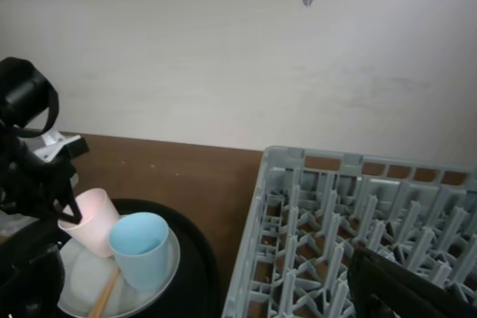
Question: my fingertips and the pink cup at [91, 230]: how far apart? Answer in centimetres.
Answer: About 35.5 centimeters.

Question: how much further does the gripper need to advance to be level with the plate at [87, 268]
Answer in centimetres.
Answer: About 25.7 centimeters.

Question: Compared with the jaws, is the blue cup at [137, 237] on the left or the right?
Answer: Left.

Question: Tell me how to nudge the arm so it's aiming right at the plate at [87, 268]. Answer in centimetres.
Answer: Left: 17.2 centimeters, down: 26.9 centimeters.

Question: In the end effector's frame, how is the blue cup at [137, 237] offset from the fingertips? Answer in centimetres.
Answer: Left: 9.2 centimeters, down: 21.2 centimeters, forward: 26.0 centimeters.

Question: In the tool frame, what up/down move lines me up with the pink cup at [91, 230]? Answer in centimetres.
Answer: Down: 19.6 centimeters.

